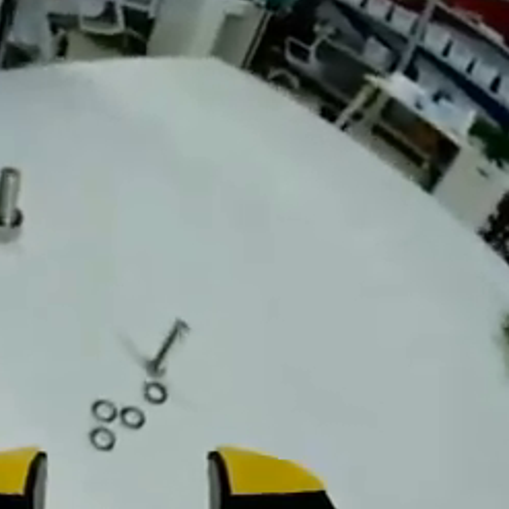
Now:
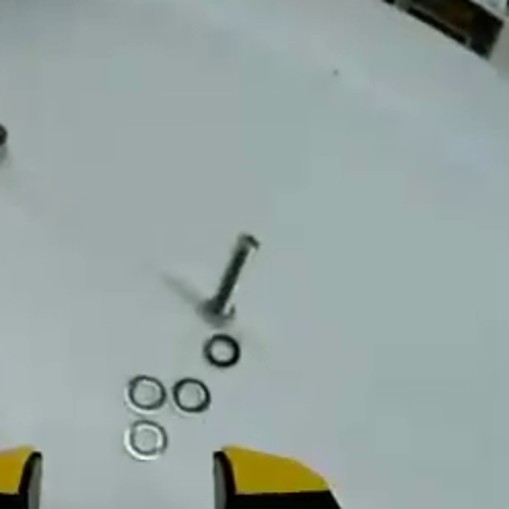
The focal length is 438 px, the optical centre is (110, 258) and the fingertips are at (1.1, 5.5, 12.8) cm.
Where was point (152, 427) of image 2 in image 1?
[107, 433]
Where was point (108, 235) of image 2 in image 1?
[87, 305]
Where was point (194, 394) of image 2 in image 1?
[135, 417]
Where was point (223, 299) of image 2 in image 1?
[159, 361]
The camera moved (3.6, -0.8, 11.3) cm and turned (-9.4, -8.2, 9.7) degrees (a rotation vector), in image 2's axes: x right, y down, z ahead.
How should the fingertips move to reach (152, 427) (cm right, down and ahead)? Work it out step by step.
Same point in image 1: (107, 433)
Lens distortion: small
Corrected for the turn = (107, 433) rotated by (9.4, 8.2, -9.7) degrees = (191, 349)
Parallax in y = 349 - 427 = -78 px
Pixels from centre = 349 - 258 = 91 px
Depth = (focal length * move down - pixels from centre * move ahead) / parallax = (438 * (-0.8) - 91 * 11.3) / (-78) = (-350.4 - 1028.3) / (-78) = -1378.7 / (-78) = 17.7 cm
Right of the camera: about 1.8 cm
Down from the camera: about 7.2 cm
From the fingertips = (right, down, depth) - fingertips = (1.8, 7.2, 17.7) - (1.1, 5.5, 12.8) = (0.7, 1.7, 4.9) cm
Would the fingertips close on that exact spot? no
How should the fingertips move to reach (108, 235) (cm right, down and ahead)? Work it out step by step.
Same point in image 1: (87, 305)
Lens distortion: small
Corrected for the turn = (87, 305) rotated by (9.4, 8.2, -9.7) degrees = (152, 231)
Parallax in x = 152 - 108 = 44 px
Pixels from centre = 152 - 110 = 42 px
Depth = (focal length * move right - pixels from centre * move ahead) / parallax = (438 * 3.6 - 42 * 11.3) / 44 = (1576.8 - 474.6) / 44 = 1102.2 / 44 = 25.1 cm
Right of the camera = (x - centre x) * depth / focal length = (108 - 110) * 25.1 / 438 = -0.1 cm
Down from the camera = (y - centre y) * depth / focal length = (235 - 258) * 25.1 / 438 = -1.3 cm
From the fingertips = (right, down, depth) - fingertips = (-0.1, -1.3, 25.1) - (1.1, 5.5, 12.8) = (-1.2, -6.8, 12.3) cm
Would the fingertips close on that exact spot? no
